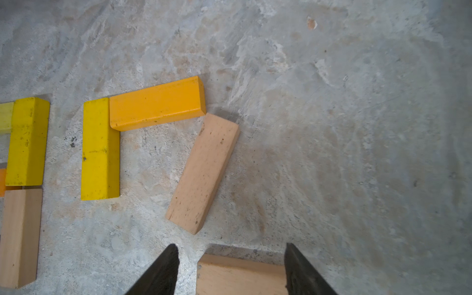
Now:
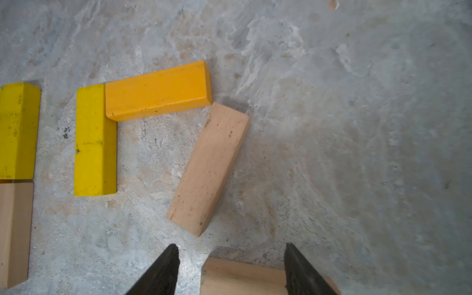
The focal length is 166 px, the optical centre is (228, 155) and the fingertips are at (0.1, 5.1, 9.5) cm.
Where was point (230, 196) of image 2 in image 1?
[223, 197]
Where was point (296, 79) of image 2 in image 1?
[280, 91]
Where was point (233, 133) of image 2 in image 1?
[224, 140]
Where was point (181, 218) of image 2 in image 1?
[178, 218]
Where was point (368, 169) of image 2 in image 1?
[346, 170]
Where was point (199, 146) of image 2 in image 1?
[194, 152]
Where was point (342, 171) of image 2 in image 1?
[322, 173]
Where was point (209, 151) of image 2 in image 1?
[203, 157]
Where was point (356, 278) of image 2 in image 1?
[337, 270]
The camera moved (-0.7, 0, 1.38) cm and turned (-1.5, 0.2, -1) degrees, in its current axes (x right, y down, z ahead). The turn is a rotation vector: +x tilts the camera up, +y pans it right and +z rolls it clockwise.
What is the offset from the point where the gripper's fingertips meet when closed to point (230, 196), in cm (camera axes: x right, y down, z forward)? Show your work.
Same point in image 1: (223, 197)
Lens distortion: small
Corrected for the turn = (223, 197) rotated by (1.5, -0.2, 1) degrees = (222, 192)
Shift in x = 222 − 230 = -8 px, too small to triangulate
Depth by eye ≈ 13.4 cm
Right of the camera ≈ 0.1 cm
Down from the camera ≈ 3.0 cm
From the fingertips = (right, down, depth) − fingertips = (0.1, 3.0, 13.4) − (0.1, 5.1, 9.5) = (0.0, -2.1, 3.9) cm
Would the fingertips close on that exact spot? no
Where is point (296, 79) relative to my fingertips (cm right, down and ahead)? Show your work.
Same point in image 1: (280, 91)
Lens distortion: small
Corrected for the turn = (280, 91) rotated by (1.5, -0.2, 1) degrees = (281, 87)
Shift in x = 281 − 296 = -15 px
Pixels from centre = 281 − 228 = 53 px
Depth = (focal length × move right − pixels from centre × move ahead) / shift = (166 × (-0.7) − 53 × 1.38) / (-15) = (-116.2 − 73.14) / (-15) = -189.34 / (-15) = 12.6 cm
Right of the camera ≈ 5.2 cm
Down from the camera ≈ -5.4 cm
From the fingertips = (right, down, depth) − fingertips = (5.2, -5.4, 12.6) − (0.1, 5.1, 9.5) = (5.1, -10.5, 3.1) cm
Would the fingertips close on that exact spot? no
